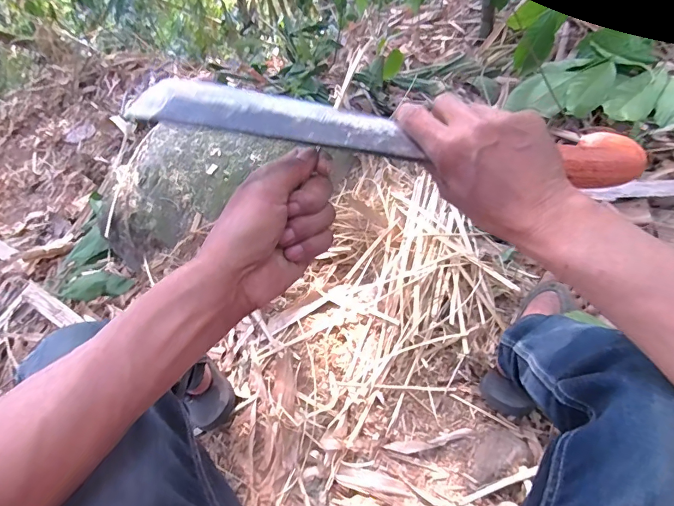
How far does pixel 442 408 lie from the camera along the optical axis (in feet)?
2.108

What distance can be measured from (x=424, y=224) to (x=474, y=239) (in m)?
0.097

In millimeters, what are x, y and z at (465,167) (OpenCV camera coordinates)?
(85, -56, 274)

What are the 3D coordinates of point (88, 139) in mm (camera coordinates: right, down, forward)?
(-977, -444, 1637)

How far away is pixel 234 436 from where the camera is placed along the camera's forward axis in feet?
2.202

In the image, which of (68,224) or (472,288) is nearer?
(472,288)

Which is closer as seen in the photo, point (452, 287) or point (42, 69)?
point (452, 287)

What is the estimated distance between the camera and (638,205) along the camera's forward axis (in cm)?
70.5

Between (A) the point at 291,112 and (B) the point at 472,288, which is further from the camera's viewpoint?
(B) the point at 472,288

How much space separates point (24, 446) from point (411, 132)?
0.305 m

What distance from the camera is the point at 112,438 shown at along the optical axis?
0.261 m

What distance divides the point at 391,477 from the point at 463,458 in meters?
0.109

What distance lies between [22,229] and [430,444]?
138.5 centimetres

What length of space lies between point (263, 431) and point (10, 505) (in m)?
0.456

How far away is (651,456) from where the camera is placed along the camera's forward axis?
0.757ft

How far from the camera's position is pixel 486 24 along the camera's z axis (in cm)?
121.8

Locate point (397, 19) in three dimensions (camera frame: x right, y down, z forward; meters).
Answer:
(0.216, -0.829, 1.485)

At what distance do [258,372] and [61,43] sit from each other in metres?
2.312

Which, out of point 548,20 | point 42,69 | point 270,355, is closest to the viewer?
point 270,355

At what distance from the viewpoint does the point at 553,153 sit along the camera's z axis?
27.4 centimetres

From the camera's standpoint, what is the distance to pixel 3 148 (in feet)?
5.360

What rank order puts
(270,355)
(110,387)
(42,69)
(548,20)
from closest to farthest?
1. (110,387)
2. (270,355)
3. (548,20)
4. (42,69)

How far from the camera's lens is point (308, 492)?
60.4cm
